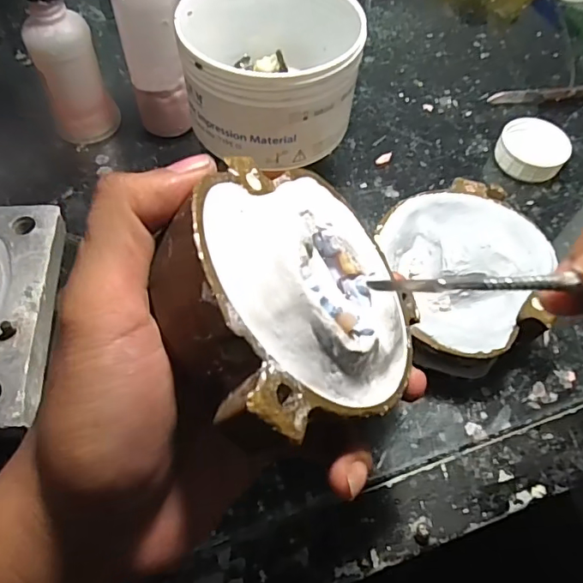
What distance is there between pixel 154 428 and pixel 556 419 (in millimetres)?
216

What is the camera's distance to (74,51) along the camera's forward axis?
29.0 centimetres

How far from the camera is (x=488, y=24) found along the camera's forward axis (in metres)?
0.442

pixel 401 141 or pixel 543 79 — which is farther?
pixel 543 79

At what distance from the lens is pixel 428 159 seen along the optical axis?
1.147 feet

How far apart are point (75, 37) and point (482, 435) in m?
0.310

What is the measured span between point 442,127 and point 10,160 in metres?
0.459

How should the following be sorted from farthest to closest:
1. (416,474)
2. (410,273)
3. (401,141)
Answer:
1. (401,141)
2. (410,273)
3. (416,474)

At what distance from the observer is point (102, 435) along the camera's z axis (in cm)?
12.9

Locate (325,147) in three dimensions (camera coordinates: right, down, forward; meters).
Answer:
(0.018, -0.076, 0.267)

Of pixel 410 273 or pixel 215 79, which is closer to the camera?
pixel 215 79

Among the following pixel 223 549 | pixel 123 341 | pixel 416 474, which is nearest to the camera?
pixel 123 341

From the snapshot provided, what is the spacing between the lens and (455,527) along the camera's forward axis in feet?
0.761

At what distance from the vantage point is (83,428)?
0.420 ft

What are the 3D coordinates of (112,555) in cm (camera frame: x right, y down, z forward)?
(-5.5, 8.1, 15.5)

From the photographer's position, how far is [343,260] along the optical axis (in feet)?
0.617

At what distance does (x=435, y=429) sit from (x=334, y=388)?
0.130m

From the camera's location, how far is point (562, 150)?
1.103 feet

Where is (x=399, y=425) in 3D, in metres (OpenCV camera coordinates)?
(0.054, 0.067, 0.253)

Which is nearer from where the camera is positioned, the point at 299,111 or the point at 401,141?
the point at 299,111

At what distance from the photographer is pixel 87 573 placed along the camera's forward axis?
14.8 cm

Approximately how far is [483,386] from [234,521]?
141 mm

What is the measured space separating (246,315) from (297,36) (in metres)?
0.221
